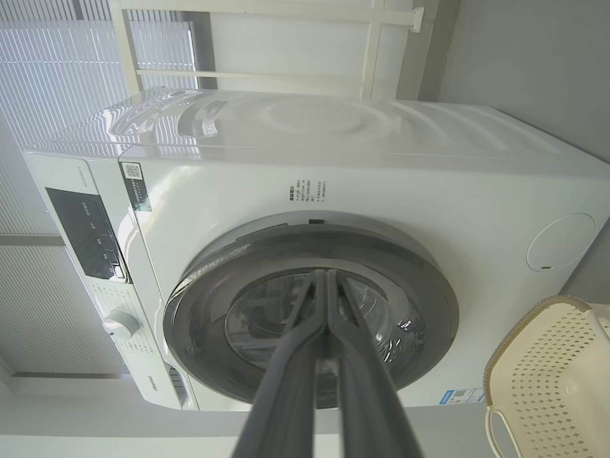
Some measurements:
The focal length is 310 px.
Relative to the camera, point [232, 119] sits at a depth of 0.512 metres.
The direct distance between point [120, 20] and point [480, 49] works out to 1.084 metres.
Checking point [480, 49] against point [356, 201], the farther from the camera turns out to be point [480, 49].
